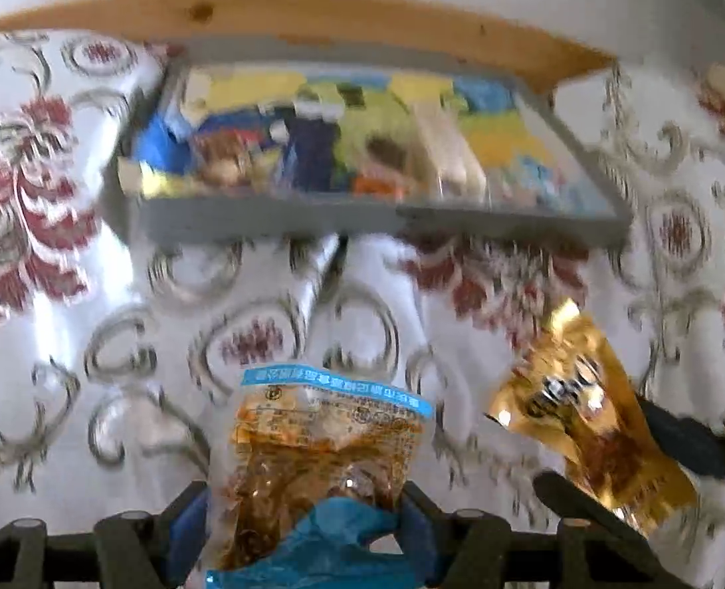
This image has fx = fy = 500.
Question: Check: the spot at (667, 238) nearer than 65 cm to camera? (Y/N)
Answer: Y

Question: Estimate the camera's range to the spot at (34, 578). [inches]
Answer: 2.3 in

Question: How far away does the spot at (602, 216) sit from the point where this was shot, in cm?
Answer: 33.1 cm

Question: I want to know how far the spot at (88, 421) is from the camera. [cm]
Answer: 20.9 cm

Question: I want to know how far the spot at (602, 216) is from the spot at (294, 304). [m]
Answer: 0.232 m

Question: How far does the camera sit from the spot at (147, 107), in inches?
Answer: 14.5 in

